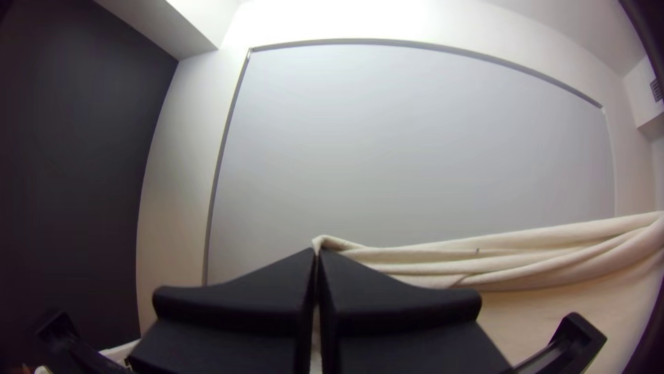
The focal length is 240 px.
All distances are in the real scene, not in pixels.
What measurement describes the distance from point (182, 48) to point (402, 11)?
1.266m

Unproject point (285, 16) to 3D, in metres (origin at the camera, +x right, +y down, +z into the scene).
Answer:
(-0.159, -0.928, 1.016)

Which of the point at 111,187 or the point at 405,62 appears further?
the point at 111,187

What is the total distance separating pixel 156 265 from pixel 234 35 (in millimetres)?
1352

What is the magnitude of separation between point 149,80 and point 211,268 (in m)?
1.148

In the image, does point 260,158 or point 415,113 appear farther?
point 260,158

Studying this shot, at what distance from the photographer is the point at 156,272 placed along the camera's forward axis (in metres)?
1.023

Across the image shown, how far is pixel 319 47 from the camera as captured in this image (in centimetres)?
91.3

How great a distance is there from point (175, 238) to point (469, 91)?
143.2 centimetres

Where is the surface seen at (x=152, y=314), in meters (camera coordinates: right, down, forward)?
(-0.936, 0.705, 1.002)

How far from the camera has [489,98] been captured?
0.678 meters

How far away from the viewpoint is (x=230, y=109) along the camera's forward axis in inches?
39.52

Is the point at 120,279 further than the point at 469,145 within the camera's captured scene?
Yes

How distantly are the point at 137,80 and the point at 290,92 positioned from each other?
0.960 metres

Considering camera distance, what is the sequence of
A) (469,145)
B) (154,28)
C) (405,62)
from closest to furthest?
(469,145), (405,62), (154,28)

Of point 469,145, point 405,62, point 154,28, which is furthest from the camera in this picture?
point 154,28

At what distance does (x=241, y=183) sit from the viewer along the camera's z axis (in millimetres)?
916

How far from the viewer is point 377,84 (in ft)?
2.665

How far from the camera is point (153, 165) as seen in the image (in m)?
1.130

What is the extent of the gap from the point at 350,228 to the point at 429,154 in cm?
36.2

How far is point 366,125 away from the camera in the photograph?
2.625 ft

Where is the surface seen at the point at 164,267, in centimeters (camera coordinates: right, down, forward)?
(-77.7, 39.2, 100.6)

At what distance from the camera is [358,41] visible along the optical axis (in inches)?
34.50
